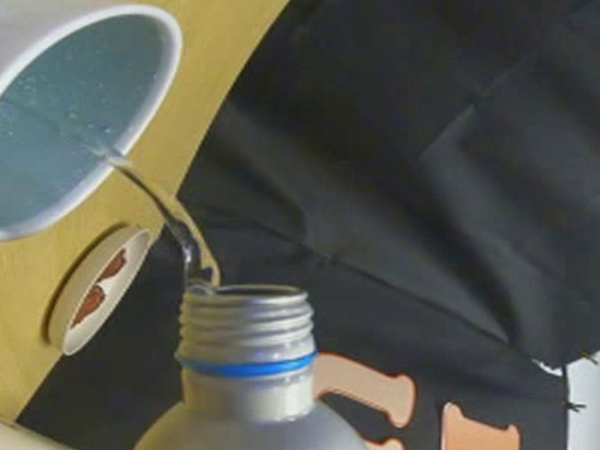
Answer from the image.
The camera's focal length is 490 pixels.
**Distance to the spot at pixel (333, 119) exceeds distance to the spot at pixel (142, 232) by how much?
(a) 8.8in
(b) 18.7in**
(a)

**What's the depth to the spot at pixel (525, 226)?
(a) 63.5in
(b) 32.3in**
(b)

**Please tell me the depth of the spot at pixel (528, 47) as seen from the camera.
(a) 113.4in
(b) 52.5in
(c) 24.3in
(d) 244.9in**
(c)

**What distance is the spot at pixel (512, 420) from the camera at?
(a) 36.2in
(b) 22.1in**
(a)

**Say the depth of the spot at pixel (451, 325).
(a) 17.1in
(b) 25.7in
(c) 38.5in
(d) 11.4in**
(c)

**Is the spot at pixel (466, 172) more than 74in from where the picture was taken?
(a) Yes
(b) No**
(b)

